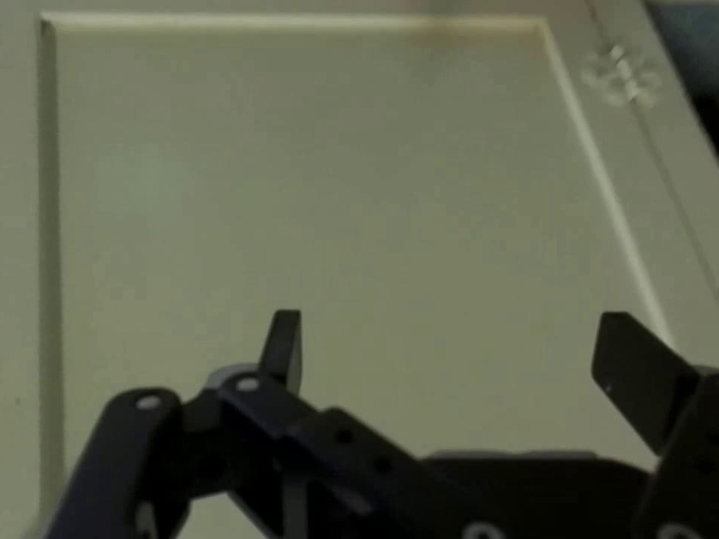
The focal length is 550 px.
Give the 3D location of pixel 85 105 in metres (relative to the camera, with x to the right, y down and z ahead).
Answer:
(-0.171, -0.102, 0.339)

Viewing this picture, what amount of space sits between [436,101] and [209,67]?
0.523 feet

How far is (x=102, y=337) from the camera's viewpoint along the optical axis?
0.949 ft

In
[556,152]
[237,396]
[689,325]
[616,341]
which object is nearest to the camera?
[237,396]

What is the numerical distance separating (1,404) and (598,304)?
34.1cm

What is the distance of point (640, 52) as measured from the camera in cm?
43.4

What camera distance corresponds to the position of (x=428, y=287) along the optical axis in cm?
33.5

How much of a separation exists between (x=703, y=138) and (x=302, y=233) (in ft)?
1.014

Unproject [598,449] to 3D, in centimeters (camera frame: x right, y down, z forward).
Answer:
(13.6, 10.2, 31.6)

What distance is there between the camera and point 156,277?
30.7 centimetres

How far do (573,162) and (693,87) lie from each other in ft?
0.966

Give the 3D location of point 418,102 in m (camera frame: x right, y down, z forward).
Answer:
(0.041, -0.118, 0.392)

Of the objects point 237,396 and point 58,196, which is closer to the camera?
point 237,396

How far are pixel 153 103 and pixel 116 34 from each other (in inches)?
2.40

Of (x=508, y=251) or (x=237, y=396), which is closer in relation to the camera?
(x=237, y=396)

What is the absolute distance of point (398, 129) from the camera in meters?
0.378

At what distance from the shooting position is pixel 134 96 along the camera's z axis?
0.348 m

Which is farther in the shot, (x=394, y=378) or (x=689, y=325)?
(x=689, y=325)

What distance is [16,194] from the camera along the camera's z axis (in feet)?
1.000

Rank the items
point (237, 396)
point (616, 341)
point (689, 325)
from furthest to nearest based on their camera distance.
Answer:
point (689, 325) → point (616, 341) → point (237, 396)

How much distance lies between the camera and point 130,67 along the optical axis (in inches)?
14.05

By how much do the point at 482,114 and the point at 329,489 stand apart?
0.356 m

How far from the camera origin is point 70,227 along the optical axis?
308mm
